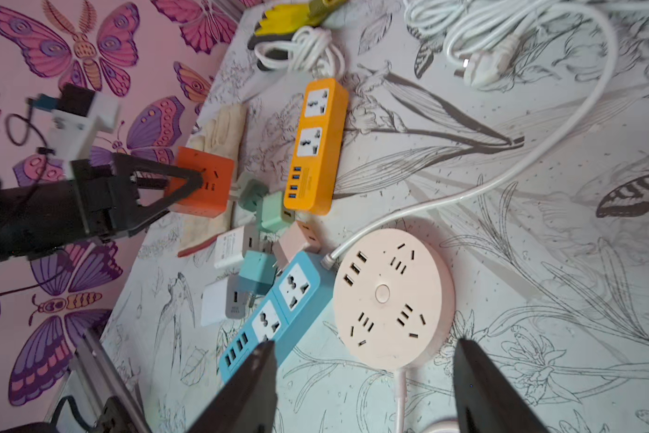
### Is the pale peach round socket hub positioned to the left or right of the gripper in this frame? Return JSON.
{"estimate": "right"}

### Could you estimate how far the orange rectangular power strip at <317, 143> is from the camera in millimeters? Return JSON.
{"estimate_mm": 378}

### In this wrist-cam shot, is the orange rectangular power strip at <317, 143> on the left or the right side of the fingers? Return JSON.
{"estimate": "left"}

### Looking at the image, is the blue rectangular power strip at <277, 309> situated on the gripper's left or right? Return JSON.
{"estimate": "left"}

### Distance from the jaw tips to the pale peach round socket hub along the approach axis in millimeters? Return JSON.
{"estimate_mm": 135}

